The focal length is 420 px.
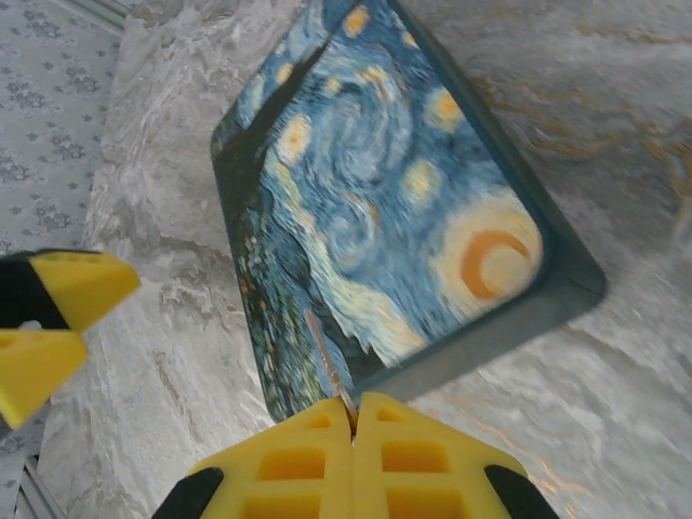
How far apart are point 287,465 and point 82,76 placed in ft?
2.70

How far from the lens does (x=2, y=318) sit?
0.25m

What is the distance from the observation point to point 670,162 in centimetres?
15.6

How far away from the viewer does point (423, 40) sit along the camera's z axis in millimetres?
149

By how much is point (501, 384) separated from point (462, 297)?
0.274ft

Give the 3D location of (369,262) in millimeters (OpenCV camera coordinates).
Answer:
(8, 1, 149)

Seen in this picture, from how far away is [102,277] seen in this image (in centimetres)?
26.4

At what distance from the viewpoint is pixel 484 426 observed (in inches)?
7.35

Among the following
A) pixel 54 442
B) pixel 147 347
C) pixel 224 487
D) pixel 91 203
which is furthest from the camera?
pixel 91 203

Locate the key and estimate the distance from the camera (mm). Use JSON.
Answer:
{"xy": [348, 404], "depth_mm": 86}

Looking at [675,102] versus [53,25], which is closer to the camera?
[675,102]

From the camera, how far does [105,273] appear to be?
0.26 m

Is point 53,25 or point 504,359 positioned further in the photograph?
point 53,25

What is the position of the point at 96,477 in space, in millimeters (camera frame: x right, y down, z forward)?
(-274, 238, 456)

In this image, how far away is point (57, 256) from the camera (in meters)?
0.27

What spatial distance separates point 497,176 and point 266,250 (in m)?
0.11

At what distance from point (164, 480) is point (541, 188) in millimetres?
373

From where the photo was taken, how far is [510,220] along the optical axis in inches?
4.58
